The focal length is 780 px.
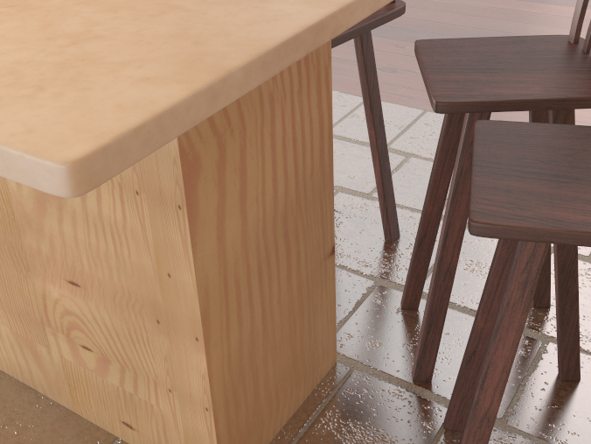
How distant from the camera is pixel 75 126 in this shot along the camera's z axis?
745 millimetres

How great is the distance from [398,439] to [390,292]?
59 centimetres

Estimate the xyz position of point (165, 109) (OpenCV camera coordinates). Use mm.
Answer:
(-131, -113, 773)

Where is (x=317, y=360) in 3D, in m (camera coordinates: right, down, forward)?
(0.06, 0.37, 2.14)

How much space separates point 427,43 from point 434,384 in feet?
3.03

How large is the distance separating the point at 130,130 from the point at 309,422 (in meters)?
1.48

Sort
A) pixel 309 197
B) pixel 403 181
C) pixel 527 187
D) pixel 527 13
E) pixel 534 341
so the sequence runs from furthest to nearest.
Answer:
pixel 527 13 → pixel 403 181 → pixel 534 341 → pixel 309 197 → pixel 527 187

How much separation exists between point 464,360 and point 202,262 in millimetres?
722

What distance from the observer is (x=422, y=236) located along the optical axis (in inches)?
89.1

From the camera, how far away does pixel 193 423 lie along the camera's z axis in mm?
1798

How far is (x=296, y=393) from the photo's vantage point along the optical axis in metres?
2.08

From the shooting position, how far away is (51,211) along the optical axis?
1.70 meters

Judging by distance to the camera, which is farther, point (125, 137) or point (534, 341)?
point (534, 341)

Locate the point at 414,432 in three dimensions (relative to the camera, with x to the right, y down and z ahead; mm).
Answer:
(304, 536, 2038)

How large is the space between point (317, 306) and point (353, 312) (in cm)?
41

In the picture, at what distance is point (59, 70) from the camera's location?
2.86 ft

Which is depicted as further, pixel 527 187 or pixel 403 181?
pixel 403 181

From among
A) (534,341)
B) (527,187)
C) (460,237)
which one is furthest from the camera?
(534,341)

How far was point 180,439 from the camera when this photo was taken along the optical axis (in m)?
1.87

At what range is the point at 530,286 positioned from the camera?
56.6 inches

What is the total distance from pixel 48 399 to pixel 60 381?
0.12m

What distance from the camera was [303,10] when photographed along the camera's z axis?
39.7 inches

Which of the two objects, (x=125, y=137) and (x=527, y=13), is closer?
(x=125, y=137)
